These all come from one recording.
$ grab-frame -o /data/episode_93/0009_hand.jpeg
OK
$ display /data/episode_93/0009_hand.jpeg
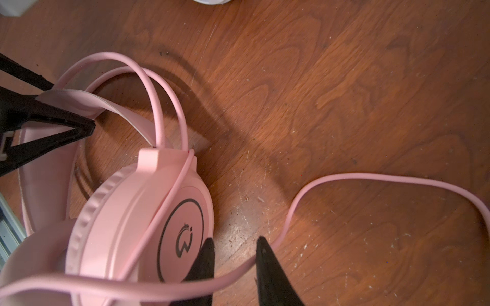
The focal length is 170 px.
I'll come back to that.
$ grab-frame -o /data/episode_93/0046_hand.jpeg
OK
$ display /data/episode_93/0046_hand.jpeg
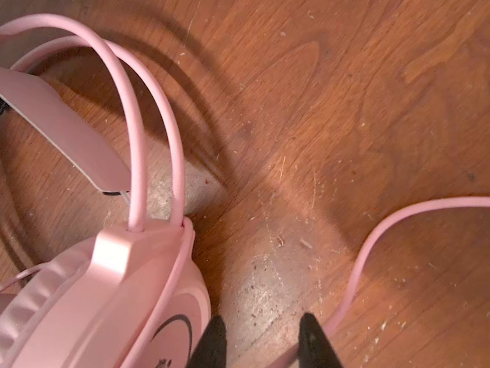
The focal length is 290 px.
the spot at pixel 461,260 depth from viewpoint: 135 mm
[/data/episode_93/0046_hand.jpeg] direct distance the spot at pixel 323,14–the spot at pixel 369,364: 168 mm
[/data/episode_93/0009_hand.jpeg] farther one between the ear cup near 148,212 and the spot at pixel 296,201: the spot at pixel 296,201
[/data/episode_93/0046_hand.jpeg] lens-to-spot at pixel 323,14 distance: 141 mm
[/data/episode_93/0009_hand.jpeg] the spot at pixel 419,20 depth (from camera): 127 mm
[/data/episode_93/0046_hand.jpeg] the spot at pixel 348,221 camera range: 149 mm
